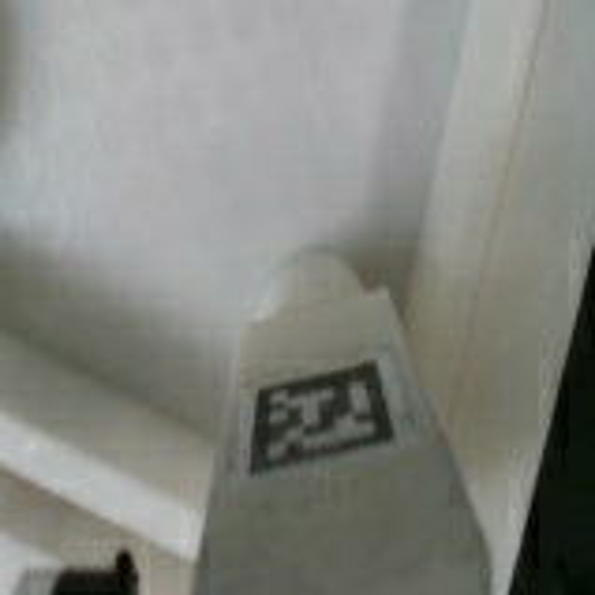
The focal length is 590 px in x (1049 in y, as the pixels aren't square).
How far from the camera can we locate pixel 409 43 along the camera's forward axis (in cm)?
13.6

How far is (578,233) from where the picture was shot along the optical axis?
0.118 metres

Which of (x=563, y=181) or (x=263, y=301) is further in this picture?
(x=263, y=301)

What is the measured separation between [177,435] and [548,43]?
9.3cm

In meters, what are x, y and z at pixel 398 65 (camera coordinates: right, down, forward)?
(0.023, -0.030, 0.136)

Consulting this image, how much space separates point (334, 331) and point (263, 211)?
0.125 ft

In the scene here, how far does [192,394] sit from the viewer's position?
14.3cm

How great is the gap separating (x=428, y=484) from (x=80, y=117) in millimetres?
98

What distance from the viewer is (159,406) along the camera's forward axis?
0.143 m

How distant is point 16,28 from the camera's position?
0.132 meters

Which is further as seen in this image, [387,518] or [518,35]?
[518,35]

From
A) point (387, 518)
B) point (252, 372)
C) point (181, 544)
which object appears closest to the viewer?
point (387, 518)

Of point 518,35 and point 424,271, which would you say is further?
point 424,271

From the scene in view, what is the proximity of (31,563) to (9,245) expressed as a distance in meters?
0.042

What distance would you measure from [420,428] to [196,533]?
0.193ft

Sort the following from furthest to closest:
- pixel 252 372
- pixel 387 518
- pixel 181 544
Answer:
pixel 181 544
pixel 252 372
pixel 387 518

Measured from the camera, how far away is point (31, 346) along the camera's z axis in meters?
0.140

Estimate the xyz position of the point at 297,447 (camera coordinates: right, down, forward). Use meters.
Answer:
(0.000, 0.012, 0.081)

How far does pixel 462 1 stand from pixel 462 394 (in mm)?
51

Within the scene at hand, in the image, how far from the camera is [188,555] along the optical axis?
0.401 feet

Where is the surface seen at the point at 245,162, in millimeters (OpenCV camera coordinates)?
(-12, -18, 138)

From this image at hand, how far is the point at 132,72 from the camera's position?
134 millimetres

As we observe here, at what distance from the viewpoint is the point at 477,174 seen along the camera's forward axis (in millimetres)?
117
